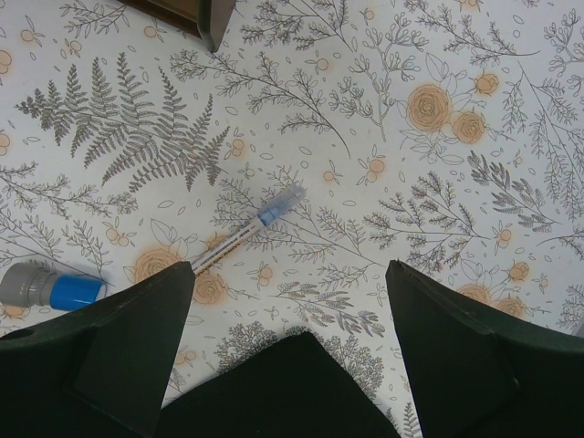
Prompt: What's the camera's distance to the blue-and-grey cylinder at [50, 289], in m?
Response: Roughly 0.264 metres.

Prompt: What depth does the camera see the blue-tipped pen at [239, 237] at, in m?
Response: Roughly 0.288 metres.

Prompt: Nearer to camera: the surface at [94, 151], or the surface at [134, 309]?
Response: The surface at [134, 309].

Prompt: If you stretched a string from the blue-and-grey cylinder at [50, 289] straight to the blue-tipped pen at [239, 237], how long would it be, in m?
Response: Roughly 0.145 metres.

